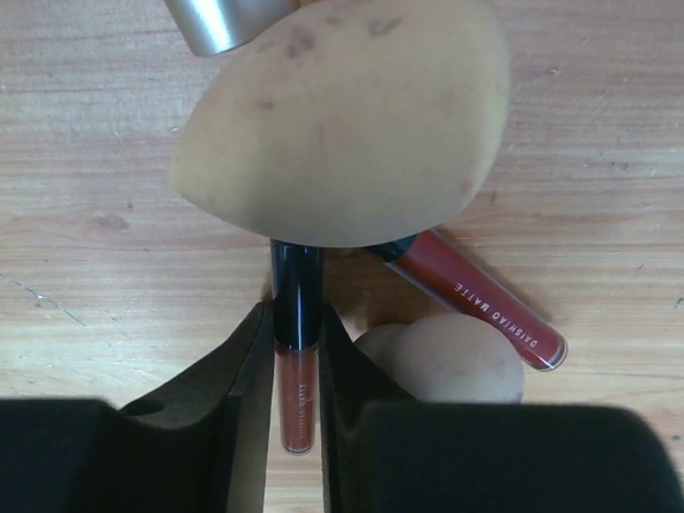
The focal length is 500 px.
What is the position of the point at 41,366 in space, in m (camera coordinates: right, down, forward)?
(-0.108, 0.039, 0.171)

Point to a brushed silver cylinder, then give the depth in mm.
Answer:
[222, 6], 76 mm

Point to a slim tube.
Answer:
(296, 395)

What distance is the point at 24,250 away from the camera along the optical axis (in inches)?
5.27

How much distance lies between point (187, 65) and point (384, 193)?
0.057 m

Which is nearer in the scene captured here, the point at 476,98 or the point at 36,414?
the point at 36,414

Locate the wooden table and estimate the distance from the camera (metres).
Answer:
(4, 148), 0.112 metres

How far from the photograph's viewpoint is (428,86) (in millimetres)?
64

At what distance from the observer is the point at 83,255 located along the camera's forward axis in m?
0.135

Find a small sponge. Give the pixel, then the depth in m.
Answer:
(450, 362), 0.114 m

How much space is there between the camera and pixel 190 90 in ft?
0.339

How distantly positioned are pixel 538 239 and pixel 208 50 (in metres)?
0.093

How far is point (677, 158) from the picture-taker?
0.115 metres

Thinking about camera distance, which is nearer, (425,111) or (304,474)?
(425,111)

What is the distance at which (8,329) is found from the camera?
0.158m

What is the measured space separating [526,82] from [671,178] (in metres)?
0.045

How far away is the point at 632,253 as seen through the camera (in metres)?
0.134

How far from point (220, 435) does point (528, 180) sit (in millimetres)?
91

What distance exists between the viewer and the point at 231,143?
0.067m

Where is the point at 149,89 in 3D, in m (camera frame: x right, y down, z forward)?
(-0.041, -0.036, 0.103)

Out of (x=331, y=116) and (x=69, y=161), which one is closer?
(x=331, y=116)
